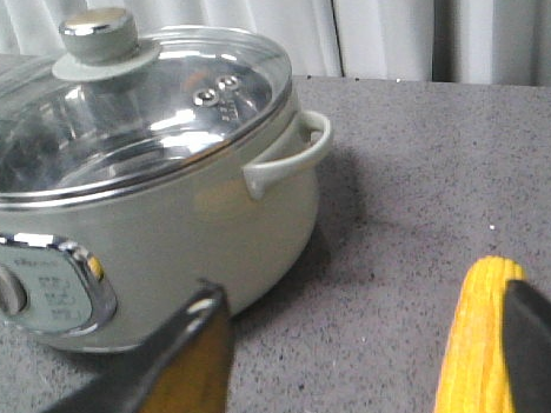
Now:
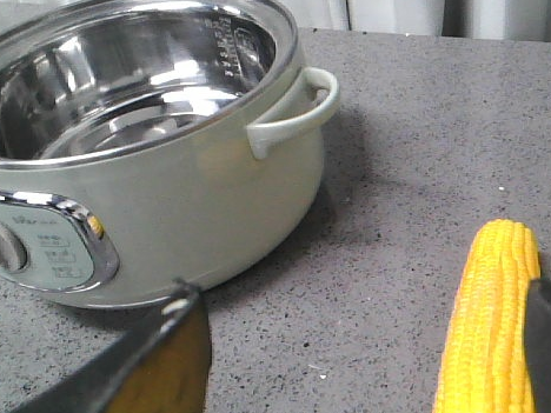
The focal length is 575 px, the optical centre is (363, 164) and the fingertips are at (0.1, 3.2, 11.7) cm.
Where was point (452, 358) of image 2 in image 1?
[446, 395]
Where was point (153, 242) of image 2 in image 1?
[151, 283]
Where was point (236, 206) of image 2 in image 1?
[232, 246]
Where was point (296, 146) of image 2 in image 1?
[290, 187]
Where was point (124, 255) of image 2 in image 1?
[122, 297]
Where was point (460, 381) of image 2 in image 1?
out of view
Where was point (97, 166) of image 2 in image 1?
[97, 207]
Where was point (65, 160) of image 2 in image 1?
[66, 202]
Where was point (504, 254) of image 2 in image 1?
[495, 290]
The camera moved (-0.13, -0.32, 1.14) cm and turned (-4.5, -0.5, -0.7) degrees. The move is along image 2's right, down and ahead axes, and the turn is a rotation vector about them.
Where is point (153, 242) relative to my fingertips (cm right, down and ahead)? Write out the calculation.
In image 1: (151, 283)
Lens distortion: small
Corrected for the turn = (151, 283) rotated by (4.5, 0.5, 0.7) degrees = (158, 234)
Disparity in y = 234 − 242 = -8 px, too small to triangulate
Depth ≈ 33.0 cm
Right of the camera = (x − centre x) × depth ÷ focal length = (153 − 363) × 33.0 ÷ 575 = -12.1 cm
Down from the camera = (y − centre y) × depth ÷ focal length = (242 − 164) × 33.0 ÷ 575 = 4.5 cm
Offset = (right, down, depth) − fingertips = (-12.1, 4.5, 33.0) − (0.1, 3.2, 11.7) = (-12.2, 1.3, 21.3) cm
Between the fingers? no
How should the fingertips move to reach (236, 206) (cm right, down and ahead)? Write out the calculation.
In image 1: (232, 246)
Lens distortion: small
Corrected for the turn = (232, 246) rotated by (4.5, 0.5, 0.7) degrees = (238, 199)
Disparity in y = 199 − 206 = -7 px, too small to triangulate
Depth ≈ 34.8 cm
Right of the camera = (x − centre x) × depth ÷ focal length = (236 − 363) × 34.8 ÷ 575 = -7.7 cm
Down from the camera = (y − centre y) × depth ÷ focal length = (206 − 164) × 34.8 ÷ 575 = 2.5 cm
Offset = (right, down, depth) − fingertips = (-7.7, 2.5, 34.8) − (0.1, 3.2, 11.7) = (-7.8, -0.7, 23.1) cm
Between the fingers? no
